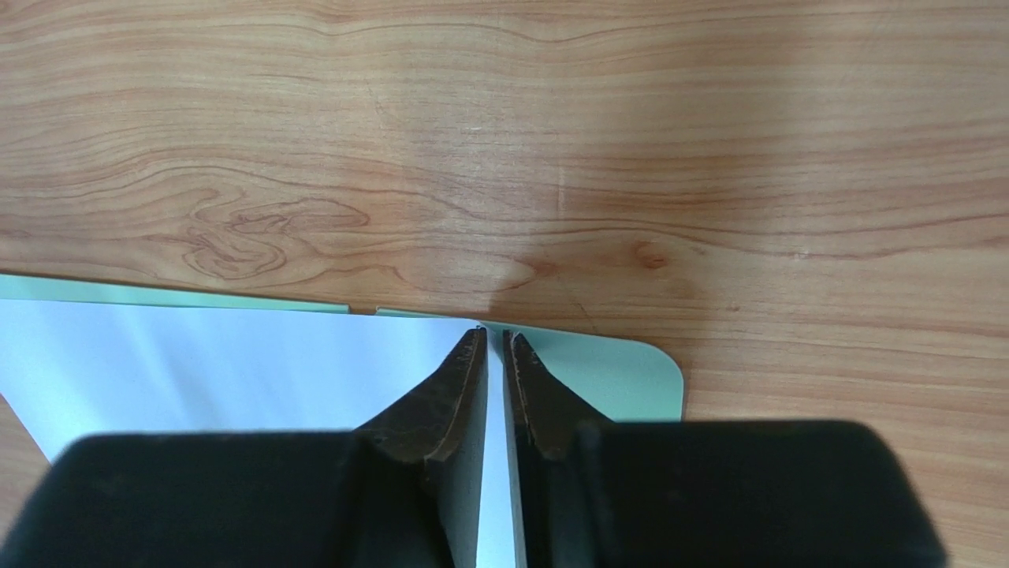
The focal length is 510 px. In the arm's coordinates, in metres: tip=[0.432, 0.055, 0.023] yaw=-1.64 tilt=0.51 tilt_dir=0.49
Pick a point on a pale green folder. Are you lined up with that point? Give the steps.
Pale green folder: at (618, 371)
Where the gripper would land: (500, 332)
Gap right in the picture ~ 0.036 m
Gap up in the picture ~ -0.007 m
Picture right, in the arm's axes = (cos(yaw), sin(yaw)) = (cos(-1.64), sin(-1.64)) = (-0.069, -0.998)
Picture up, in the arm's axes = (-sin(yaw), cos(yaw)) = (0.998, -0.069)
Move = gap right * picture right + gap up * picture up = 0.036 * (-0.069, -0.998) + (-0.007) * (0.998, -0.069) = (-0.009, -0.035) m
New position = tip + move = (0.432, 0.055) + (-0.009, -0.035) = (0.423, 0.020) m
Length of the move = sqrt((-0.009)**2 + (-0.035)**2) = 0.036 m
Lined up (within 0.02 m)? 0.036 >= 0.02, so no
